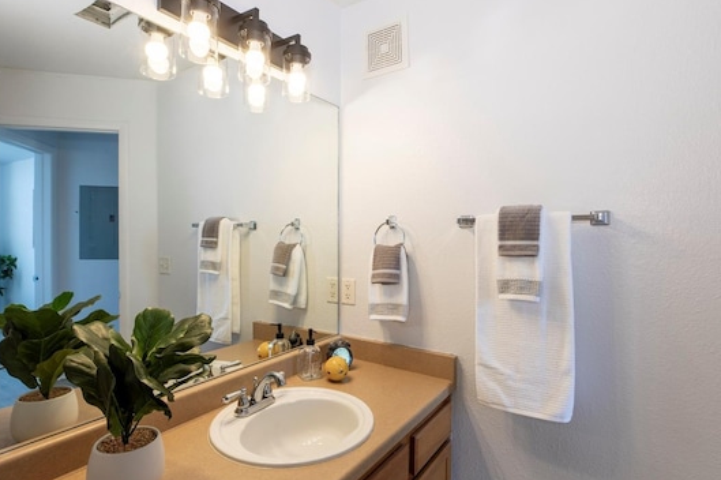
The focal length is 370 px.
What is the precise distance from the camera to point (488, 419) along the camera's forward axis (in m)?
1.38

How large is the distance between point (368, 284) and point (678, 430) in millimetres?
1132

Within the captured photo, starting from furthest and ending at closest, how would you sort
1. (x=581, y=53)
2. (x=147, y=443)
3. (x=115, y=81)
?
(x=581, y=53)
(x=115, y=81)
(x=147, y=443)

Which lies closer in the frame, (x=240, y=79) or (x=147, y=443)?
(x=147, y=443)

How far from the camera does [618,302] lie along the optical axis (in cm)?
118

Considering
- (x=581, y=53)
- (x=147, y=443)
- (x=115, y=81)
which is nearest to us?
(x=147, y=443)

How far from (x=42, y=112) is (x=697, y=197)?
1.77 meters

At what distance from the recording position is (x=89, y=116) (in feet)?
3.19

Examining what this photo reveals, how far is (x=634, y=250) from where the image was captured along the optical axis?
1154 millimetres

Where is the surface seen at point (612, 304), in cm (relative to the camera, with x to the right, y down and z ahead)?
(81, 21, 118)

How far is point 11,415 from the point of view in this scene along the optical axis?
804 mm

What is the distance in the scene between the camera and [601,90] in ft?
3.95

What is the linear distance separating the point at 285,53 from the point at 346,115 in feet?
1.32

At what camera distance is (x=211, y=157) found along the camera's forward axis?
1304 millimetres

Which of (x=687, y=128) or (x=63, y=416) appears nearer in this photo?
(x=63, y=416)

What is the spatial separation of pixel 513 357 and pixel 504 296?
0.68ft

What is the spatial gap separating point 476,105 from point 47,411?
157 cm

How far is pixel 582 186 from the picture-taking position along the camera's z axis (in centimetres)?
123

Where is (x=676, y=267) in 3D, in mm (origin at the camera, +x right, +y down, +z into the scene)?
(945, 84, 1099)

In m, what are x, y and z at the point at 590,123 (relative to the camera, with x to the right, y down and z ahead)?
(0.76, -0.39, 1.22)

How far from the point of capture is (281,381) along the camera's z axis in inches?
48.1

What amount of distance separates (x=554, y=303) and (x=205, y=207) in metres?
1.21

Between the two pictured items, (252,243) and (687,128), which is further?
(252,243)
